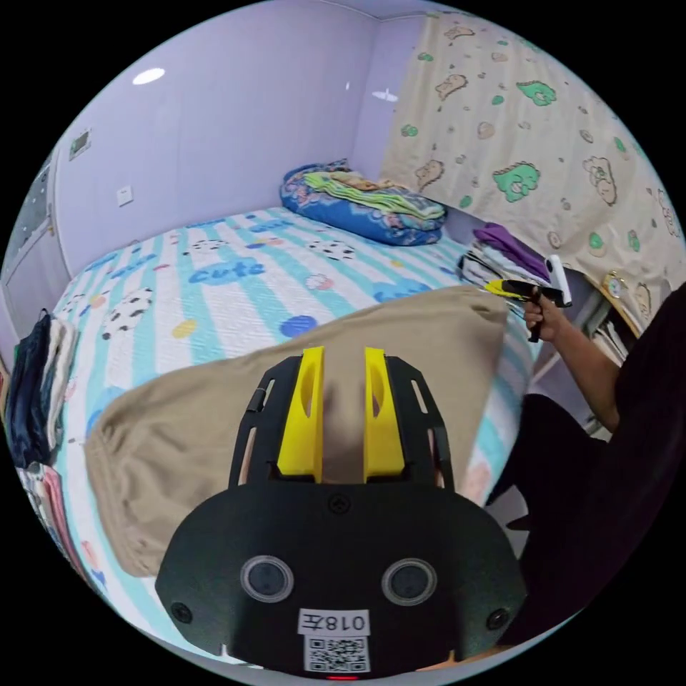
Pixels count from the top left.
The depth of the spot at pixel (416, 194) is 1.008 metres.
In the real scene, the spot at pixel (364, 203) and the spot at pixel (341, 313) are separated by 0.758 metres, point to point.
A string stretched from the spot at pixel (363, 286) to the spot at pixel (260, 305) would measure 0.291 metres.
distance from the spot at pixel (416, 194) to the spot at pixel (199, 202) is roughly 1.397 metres
The spot at pixel (199, 202) appears at a camera distance of 0.864 metres.
From the viewpoint of this photo, the spot at pixel (364, 203) is 0.845 metres away.
Between the spot at pixel (260, 305) and the spot at pixel (256, 352), the more distant from the lens is the spot at pixel (260, 305).
Of the pair the spot at pixel (341, 313) and the spot at pixel (363, 286), the one farther out is the spot at pixel (363, 286).
